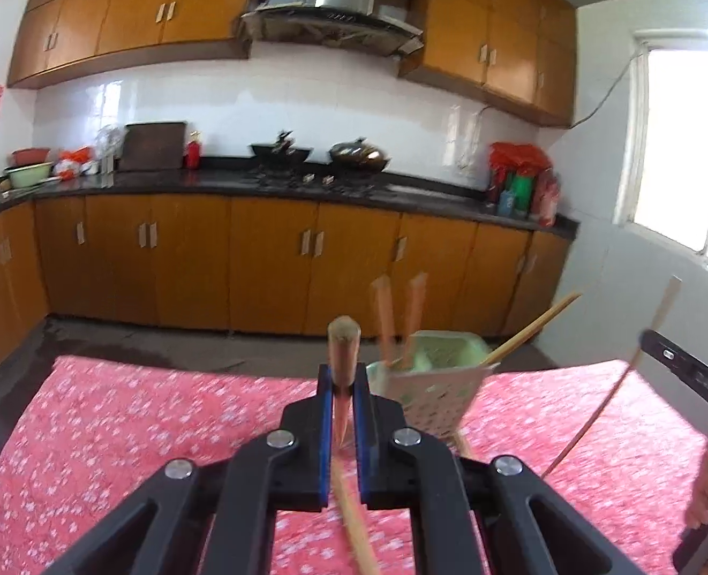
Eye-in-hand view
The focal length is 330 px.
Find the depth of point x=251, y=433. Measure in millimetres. 342 millimetres.
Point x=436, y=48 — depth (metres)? 1.281 metres.
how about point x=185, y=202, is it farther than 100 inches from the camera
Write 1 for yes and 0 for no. 0
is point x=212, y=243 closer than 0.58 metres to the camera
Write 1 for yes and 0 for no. 0
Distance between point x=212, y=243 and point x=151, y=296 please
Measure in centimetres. 42.2 centimetres.
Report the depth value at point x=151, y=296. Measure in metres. 1.339 metres.
